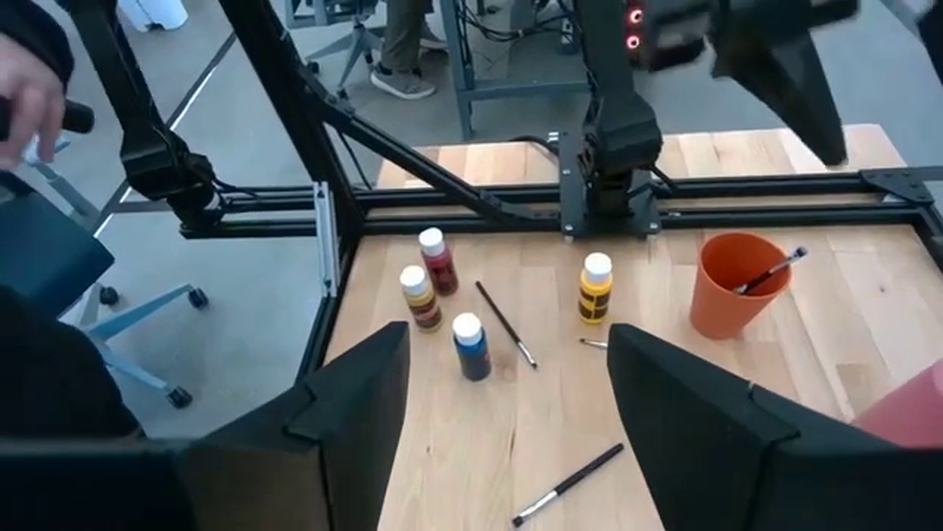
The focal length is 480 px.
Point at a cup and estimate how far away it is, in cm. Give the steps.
Position in the image: (738, 252)
Endpoints: (691, 319), (769, 241)
Apparent span = sqrt((769 - 691)^2 + (319 - 241)^2) = 110 px
True span: about 11.1 cm
Distance = focal length * true span / apparent span = 480 * 11.1 / 110 = 48.4 cm
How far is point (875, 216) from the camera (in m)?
0.58
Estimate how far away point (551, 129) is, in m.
2.07
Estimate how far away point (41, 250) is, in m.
1.25
